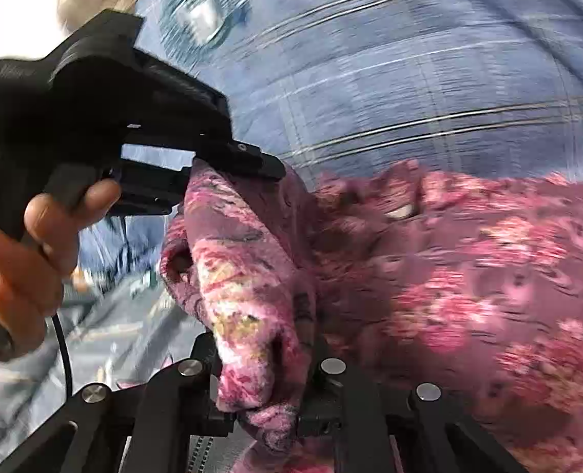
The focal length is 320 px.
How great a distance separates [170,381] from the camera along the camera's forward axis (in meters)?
0.071

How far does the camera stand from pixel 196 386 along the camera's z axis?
0.074 meters

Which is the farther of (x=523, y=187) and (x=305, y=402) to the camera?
(x=523, y=187)

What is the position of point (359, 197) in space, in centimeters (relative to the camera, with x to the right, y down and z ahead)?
(7.0, -3.9, 31.9)

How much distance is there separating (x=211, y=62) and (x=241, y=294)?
0.384 m

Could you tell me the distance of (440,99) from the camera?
0.289 m

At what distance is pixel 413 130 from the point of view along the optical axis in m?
0.312

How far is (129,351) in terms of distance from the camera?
0.306 metres

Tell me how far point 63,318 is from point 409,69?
1.919ft

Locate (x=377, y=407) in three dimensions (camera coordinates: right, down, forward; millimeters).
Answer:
(21, 40, 65)

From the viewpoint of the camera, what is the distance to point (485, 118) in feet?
0.899

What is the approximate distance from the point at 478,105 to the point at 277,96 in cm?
23.6

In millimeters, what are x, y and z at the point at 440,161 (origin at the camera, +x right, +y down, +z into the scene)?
(163, -79, 308)

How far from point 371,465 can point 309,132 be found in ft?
1.152

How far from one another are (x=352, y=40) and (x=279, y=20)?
94 mm

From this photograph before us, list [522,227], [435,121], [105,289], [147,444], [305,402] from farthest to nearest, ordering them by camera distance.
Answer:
1. [105,289]
2. [435,121]
3. [522,227]
4. [305,402]
5. [147,444]

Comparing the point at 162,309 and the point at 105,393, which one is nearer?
the point at 105,393

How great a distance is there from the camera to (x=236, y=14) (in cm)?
32.6

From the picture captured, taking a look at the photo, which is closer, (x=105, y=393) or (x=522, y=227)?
(x=105, y=393)

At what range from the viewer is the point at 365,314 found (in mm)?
204

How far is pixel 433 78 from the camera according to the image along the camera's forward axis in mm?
285

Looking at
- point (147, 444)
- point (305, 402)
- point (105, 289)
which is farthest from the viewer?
point (105, 289)

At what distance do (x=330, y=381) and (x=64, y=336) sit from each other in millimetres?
480
